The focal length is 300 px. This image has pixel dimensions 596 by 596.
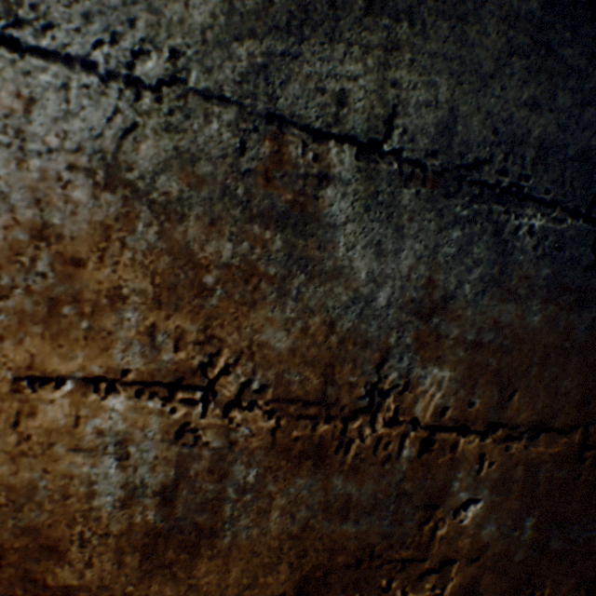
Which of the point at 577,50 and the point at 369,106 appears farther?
the point at 577,50

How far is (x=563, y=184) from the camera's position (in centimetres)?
42

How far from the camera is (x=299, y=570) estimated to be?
1.36ft

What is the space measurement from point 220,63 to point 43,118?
0.19m

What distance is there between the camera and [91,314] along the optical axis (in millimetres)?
329

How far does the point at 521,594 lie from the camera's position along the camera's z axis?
500 millimetres

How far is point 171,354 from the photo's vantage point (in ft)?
1.15

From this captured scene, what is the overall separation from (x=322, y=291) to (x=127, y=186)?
249mm

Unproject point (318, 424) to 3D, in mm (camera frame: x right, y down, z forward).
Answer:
(27, 167, 395)

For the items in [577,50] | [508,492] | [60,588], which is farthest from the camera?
[508,492]

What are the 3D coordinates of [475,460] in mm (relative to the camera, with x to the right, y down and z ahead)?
(268, 246, 450)

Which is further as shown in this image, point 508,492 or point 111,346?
point 508,492

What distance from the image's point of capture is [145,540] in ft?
1.21

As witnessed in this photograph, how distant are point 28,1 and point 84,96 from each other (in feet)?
0.30

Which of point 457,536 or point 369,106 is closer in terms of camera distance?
point 369,106

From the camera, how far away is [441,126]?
15.0 inches

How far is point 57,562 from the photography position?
0.35 meters

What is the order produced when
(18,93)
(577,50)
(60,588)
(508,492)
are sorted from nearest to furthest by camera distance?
(18,93), (60,588), (577,50), (508,492)

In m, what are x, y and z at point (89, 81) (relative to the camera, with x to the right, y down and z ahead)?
(-0.21, -0.22, 0.30)

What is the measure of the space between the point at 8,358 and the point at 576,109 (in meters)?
0.78

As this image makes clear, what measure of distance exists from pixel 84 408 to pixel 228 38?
17.3 inches

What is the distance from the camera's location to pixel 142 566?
0.37m

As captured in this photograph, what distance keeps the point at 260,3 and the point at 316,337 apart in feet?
1.25
